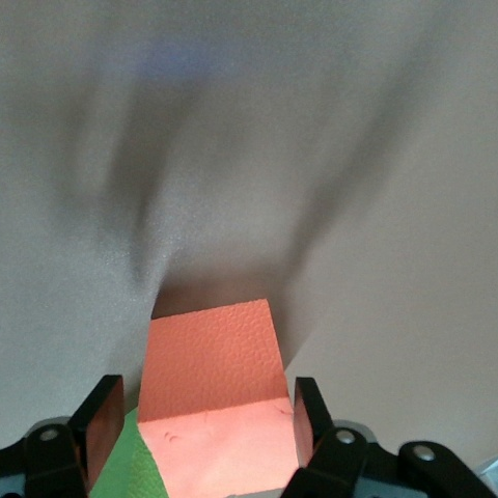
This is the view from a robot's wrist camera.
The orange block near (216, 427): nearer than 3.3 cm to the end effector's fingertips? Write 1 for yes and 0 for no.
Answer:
1
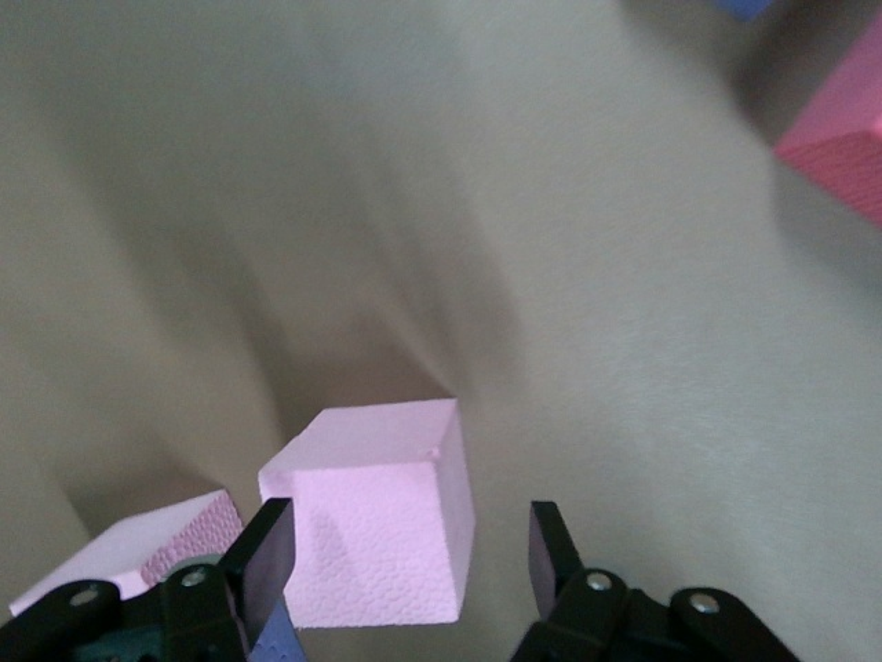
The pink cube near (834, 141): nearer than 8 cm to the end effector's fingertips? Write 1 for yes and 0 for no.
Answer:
0
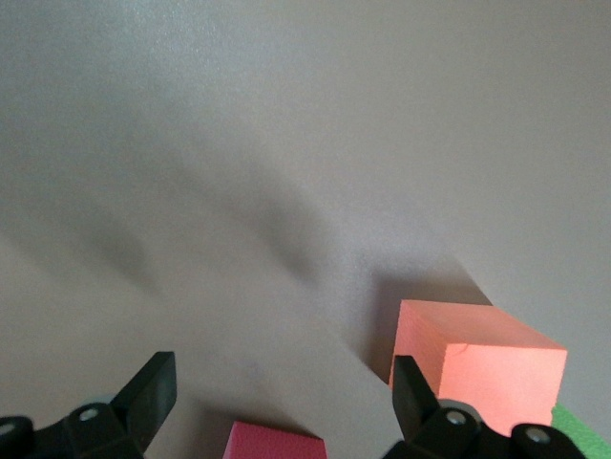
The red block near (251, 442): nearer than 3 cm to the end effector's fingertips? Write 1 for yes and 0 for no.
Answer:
0
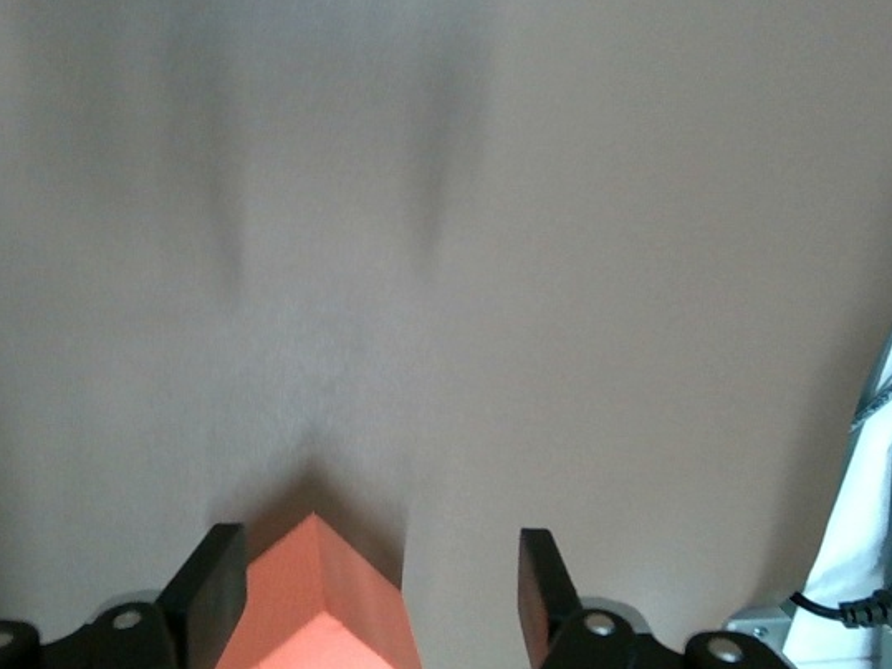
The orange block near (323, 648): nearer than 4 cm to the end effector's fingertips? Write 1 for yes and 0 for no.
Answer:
0
